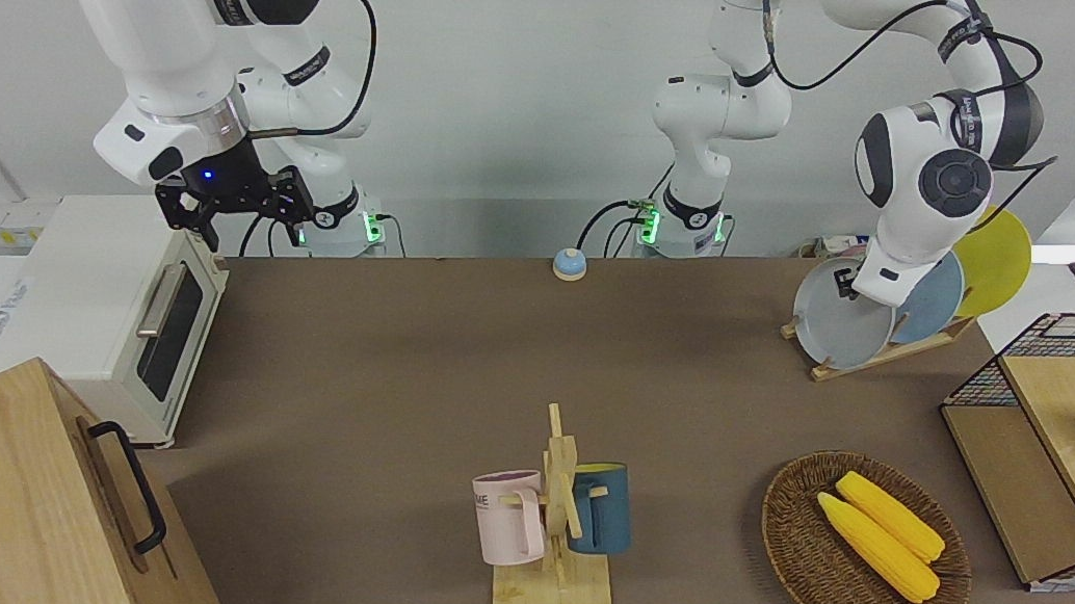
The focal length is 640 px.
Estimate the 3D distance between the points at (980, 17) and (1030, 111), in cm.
13.3
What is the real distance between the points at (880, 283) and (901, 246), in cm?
5.8
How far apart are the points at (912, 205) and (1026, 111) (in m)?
0.16
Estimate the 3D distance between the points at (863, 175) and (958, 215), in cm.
13.2
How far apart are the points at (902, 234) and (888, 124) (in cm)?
12.7
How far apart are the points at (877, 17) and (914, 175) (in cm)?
24.5
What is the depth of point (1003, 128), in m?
0.70
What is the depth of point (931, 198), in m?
0.68
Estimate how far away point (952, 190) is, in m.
0.67
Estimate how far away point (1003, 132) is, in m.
0.70
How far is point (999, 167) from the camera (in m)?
0.74
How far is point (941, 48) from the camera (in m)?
0.78
